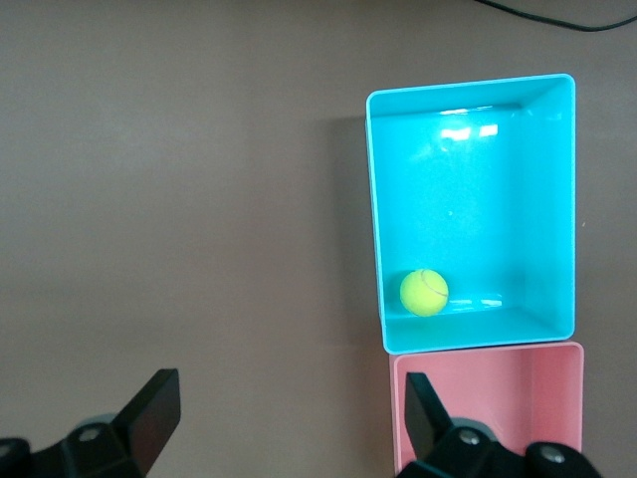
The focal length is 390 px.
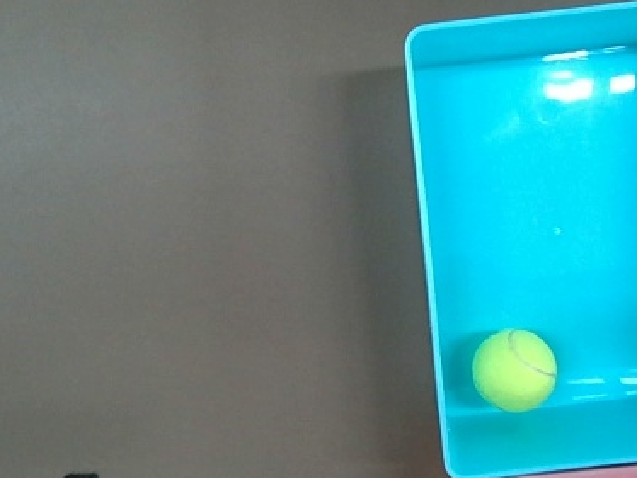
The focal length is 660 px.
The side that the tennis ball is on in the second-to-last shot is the right.
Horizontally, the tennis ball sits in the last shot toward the right.
